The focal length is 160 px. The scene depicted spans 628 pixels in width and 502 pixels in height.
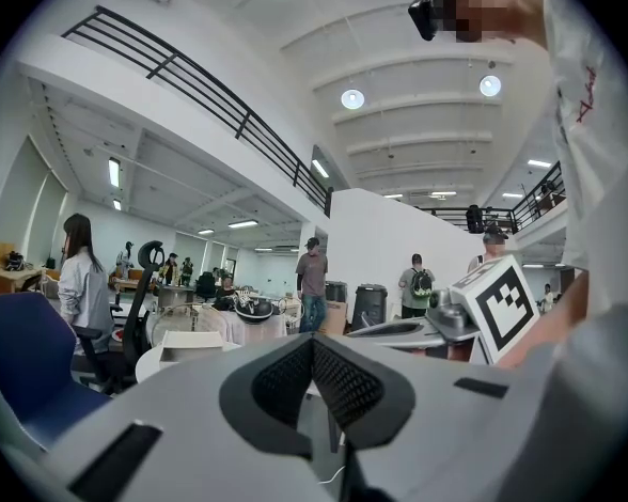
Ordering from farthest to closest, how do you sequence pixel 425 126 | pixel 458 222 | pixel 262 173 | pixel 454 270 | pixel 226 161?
1. pixel 458 222
2. pixel 425 126
3. pixel 454 270
4. pixel 262 173
5. pixel 226 161

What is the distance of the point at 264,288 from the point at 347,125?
6589 mm

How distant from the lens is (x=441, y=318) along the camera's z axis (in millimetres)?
126

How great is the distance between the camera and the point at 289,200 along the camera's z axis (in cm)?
287.7

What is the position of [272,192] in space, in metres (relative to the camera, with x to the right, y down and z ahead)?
(-0.667, -0.954, 2.506)

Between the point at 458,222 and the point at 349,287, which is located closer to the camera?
the point at 349,287

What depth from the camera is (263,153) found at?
8.053 feet

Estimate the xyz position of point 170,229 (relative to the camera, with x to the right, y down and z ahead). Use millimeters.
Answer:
(-4686, -747, 4204)

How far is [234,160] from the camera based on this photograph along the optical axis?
1849mm

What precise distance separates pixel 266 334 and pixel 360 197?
13.095ft

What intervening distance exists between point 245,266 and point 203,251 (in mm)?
1769

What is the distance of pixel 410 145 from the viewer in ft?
15.242

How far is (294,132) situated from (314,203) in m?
1.784

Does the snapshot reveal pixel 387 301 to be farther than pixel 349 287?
No

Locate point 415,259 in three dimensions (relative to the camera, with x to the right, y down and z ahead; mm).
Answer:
(1875, 140, 2686)

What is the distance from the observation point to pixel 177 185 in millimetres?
2589

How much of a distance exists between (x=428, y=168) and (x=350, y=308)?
608.8 centimetres

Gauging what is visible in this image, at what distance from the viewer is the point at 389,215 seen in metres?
3.712

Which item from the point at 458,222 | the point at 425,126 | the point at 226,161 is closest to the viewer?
the point at 226,161

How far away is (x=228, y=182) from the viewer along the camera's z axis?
102.16 inches

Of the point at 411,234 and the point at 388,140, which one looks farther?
the point at 388,140

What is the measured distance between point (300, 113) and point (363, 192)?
2641 millimetres

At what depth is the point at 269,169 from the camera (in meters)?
2.395
